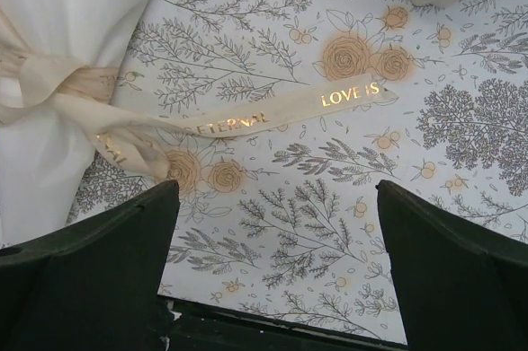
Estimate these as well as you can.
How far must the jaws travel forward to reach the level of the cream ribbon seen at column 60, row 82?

9.4 cm more.

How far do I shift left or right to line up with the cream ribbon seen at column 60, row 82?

Probably 14.0 cm left.

